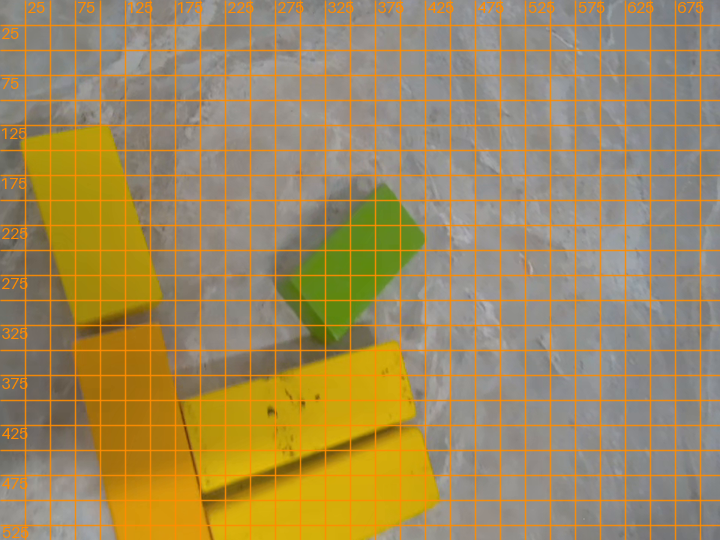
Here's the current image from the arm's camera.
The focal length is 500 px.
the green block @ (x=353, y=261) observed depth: 0.208 m
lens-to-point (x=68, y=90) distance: 0.177 m
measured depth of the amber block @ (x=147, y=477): 0.141 m
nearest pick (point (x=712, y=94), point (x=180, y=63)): point (x=180, y=63)
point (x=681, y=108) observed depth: 0.361 m
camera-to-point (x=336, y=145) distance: 0.234 m
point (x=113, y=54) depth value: 0.189 m
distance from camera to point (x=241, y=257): 0.200 m
